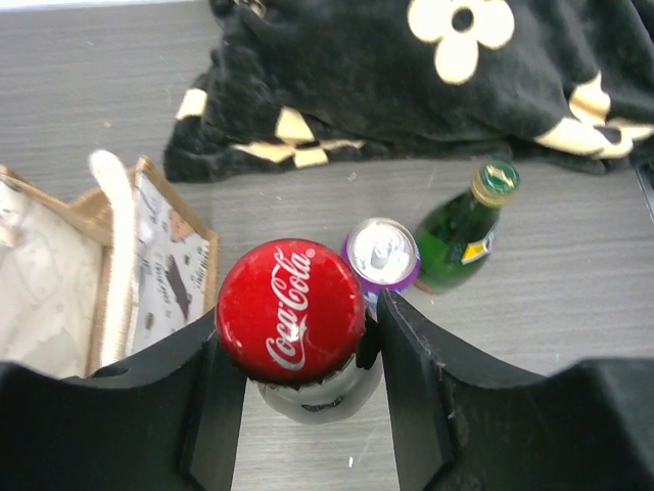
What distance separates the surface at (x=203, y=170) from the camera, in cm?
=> It's 45.8 cm away.
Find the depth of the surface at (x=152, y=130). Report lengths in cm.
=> I'd estimate 49.7 cm.
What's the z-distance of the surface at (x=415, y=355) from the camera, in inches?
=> 3.4 in.
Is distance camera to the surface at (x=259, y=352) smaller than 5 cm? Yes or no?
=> No
